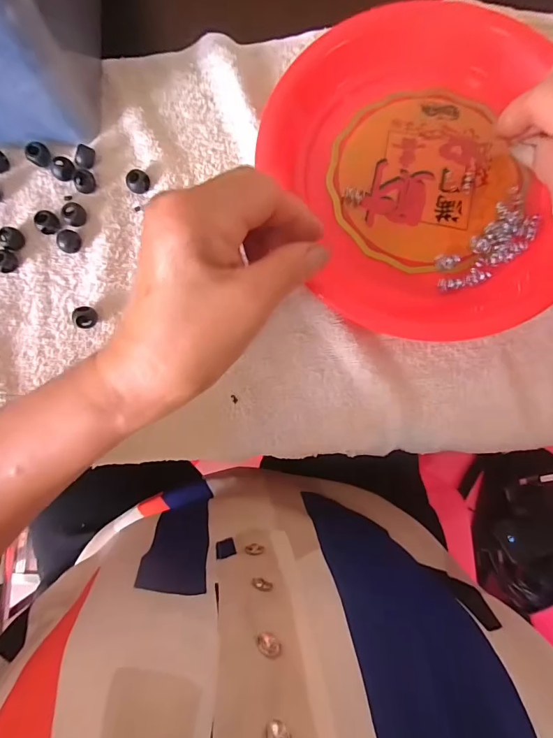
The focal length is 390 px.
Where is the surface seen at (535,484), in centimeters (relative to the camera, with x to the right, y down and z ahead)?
(41.7, 18.6, 63.7)

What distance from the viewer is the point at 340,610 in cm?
21.2

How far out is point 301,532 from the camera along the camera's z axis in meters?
0.282

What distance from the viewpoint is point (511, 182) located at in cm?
27.7

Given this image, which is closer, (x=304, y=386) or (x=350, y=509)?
(x=304, y=386)

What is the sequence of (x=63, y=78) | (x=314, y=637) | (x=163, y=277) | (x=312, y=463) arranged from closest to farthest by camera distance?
(x=163, y=277) → (x=314, y=637) → (x=63, y=78) → (x=312, y=463)

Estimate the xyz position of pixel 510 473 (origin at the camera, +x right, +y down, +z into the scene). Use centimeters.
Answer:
(38.7, 17.3, 65.4)

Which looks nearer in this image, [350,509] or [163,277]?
[163,277]

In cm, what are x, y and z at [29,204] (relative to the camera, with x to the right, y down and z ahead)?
(-17.7, -11.8, 28.3)

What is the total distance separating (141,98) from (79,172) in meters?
0.074

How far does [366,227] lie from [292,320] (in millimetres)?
84

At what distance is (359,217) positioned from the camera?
10.96 inches

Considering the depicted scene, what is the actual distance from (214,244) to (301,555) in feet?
0.679

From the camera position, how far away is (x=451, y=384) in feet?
0.871

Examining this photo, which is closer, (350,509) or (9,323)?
(9,323)

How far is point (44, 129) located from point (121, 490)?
361mm

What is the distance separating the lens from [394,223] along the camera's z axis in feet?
0.908

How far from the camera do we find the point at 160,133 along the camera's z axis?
0.940 feet

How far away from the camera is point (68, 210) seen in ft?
0.891

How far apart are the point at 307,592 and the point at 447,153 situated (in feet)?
1.006

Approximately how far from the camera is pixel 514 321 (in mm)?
256

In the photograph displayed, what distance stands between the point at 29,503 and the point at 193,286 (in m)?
0.136

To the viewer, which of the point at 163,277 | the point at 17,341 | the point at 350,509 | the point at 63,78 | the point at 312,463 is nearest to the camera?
the point at 163,277
